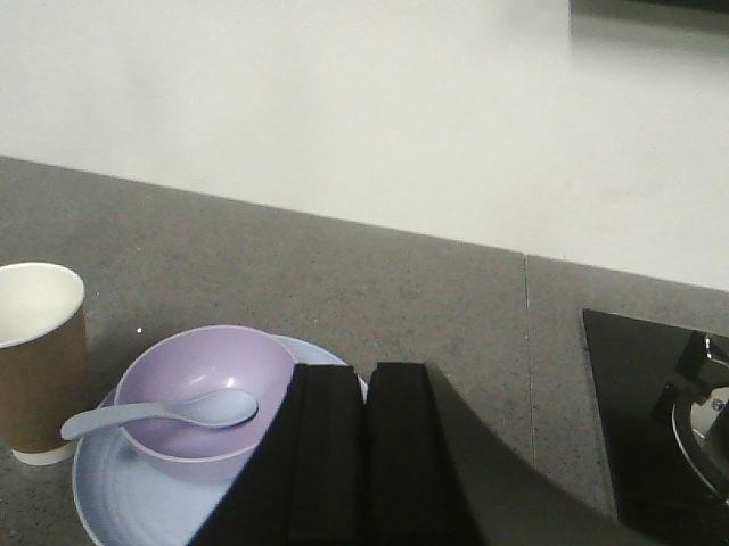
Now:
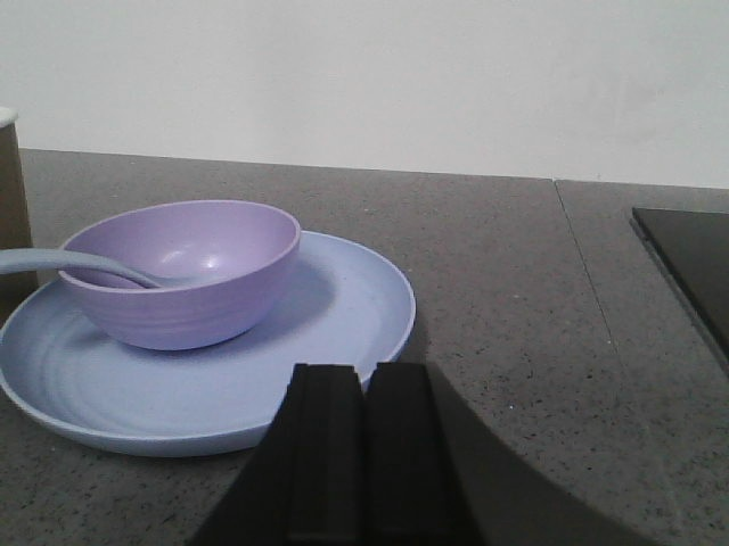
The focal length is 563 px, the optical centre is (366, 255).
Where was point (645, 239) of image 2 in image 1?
[586, 347]
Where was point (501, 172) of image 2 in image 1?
[480, 241]
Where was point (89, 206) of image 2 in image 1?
[116, 261]
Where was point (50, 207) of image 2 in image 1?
[82, 260]
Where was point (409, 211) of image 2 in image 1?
[394, 291]
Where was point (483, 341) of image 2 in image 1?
hidden
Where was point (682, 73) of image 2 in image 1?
[647, 185]
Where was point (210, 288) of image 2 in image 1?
[234, 459]
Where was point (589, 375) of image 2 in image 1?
hidden
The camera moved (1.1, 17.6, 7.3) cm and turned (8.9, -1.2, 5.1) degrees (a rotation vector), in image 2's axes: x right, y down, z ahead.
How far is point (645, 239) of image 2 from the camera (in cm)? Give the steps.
In image 1: (586, 347)
Lens distortion: small
With the camera's turn undone = (586, 347) rotated by (-8.9, 1.2, -5.1) degrees = (620, 419)
Disparity in y = 419 − 239 = 180 px
Pixels from centre = 419 − 255 = 164 px
Depth = (focal length × move down − pixels from centre × move ahead) ÷ disparity = (563 × 17.6 − 164 × 7.3) ÷ 180 = (9908.8 − 1197.2) ÷ 180 = 8711.6 ÷ 180 = 48.4 cm
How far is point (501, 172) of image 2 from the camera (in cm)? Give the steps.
In image 1: (480, 241)
Lens distortion: small
With the camera's turn undone = (480, 241) rotated by (-8.9, 1.2, -5.1) degrees = (495, 318)
Disparity in y = 318 − 172 = 146 px
Pixels from centre = 318 − 255 = 63 px
Depth = (focal length × move down − pixels from centre × move ahead) ÷ disparity = (563 × 17.6 − 63 × 7.3) ÷ 146 = (9908.8 − 459.9) ÷ 146 = 9448.9 ÷ 146 = 64.7 cm
